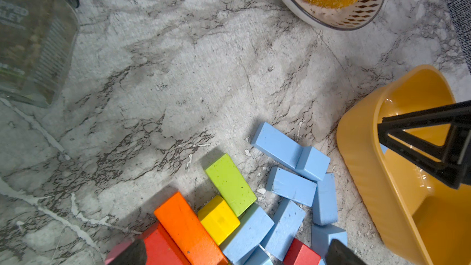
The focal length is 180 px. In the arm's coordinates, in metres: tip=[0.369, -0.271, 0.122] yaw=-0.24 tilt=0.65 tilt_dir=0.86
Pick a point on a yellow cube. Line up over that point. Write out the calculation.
Yellow cube: at (219, 220)
Where the gripper would land: (201, 206)
Error right in the picture ≈ 0.015 m
Error up in the picture ≈ -0.010 m
Picture right, in the arm's axes = (cos(yaw), sin(yaw)) = (cos(-0.24), sin(-0.24)) = (0.971, -0.238)
Picture up, in the arm's axes = (-sin(yaw), cos(yaw)) = (0.238, 0.971)
Move = error right · picture right + error up · picture up = 0.015 · (0.971, -0.238) + (-0.010) · (0.238, 0.971) = (0.012, -0.013) m
Goal = tip + move = (0.369, -0.271) + (0.012, -0.013) = (0.381, -0.284) m
Distance to move = √(0.012² + (-0.013)²) = 0.018 m
Lined up to begin with (within 0.02 m)? 0.018 < 0.02, so yes
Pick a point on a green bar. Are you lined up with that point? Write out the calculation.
Green bar: at (222, 172)
Where the gripper would land: (201, 206)
Error right in the picture ≈ 0.021 m
Error up in the picture ≈ 0.032 m
Picture right, in the arm's axes = (cos(yaw), sin(yaw)) = (cos(-0.24), sin(-0.24)) = (0.971, -0.238)
Picture up, in the arm's axes = (-sin(yaw), cos(yaw)) = (0.238, 0.971)
Move = error right · picture right + error up · picture up = 0.021 · (0.971, -0.238) + 0.032 · (0.238, 0.971) = (0.028, 0.026) m
Goal = tip + move = (0.369, -0.271) + (0.028, 0.026) = (0.397, -0.245) m
Distance to move = √(0.028² + 0.026²) = 0.038 m
Lined up (within 0.02 m)? 0.038 ≥ 0.02, so no
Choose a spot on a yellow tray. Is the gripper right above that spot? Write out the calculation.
Yellow tray: at (432, 220)
Where the gripper would land: (201, 206)
Error right in the picture ≈ 0.365 m
Error up in the picture ≈ -0.044 m
Picture right, in the arm's axes = (cos(yaw), sin(yaw)) = (cos(-0.24), sin(-0.24)) = (0.971, -0.238)
Picture up, in the arm's axes = (-sin(yaw), cos(yaw)) = (0.238, 0.971)
Move = error right · picture right + error up · picture up = 0.365 · (0.971, -0.238) + (-0.044) · (0.238, 0.971) = (0.344, -0.130) m
Goal = tip + move = (0.369, -0.271) + (0.344, -0.130) = (0.713, -0.401) m
Distance to move = √(0.344² + (-0.130)²) = 0.368 m
Lined up (within 0.02 m)? 0.368 ≥ 0.02, so no
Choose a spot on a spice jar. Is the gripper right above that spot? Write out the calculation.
Spice jar: at (22, 26)
Where the gripper would land: (201, 206)
Error right in the picture ≈ -0.130 m
Error up in the picture ≈ 0.129 m
Picture right, in the arm's axes = (cos(yaw), sin(yaw)) = (cos(-0.24), sin(-0.24)) = (0.971, -0.238)
Picture up, in the arm's axes = (-sin(yaw), cos(yaw)) = (0.238, 0.971)
Move = error right · picture right + error up · picture up = -0.130 · (0.971, -0.238) + 0.129 · (0.238, 0.971) = (-0.096, 0.156) m
Goal = tip + move = (0.369, -0.271) + (-0.096, 0.156) = (0.273, -0.115) m
Distance to move = √((-0.096)² + 0.156²) = 0.183 m
Lined up (within 0.02 m)? 0.183 ≥ 0.02, so no
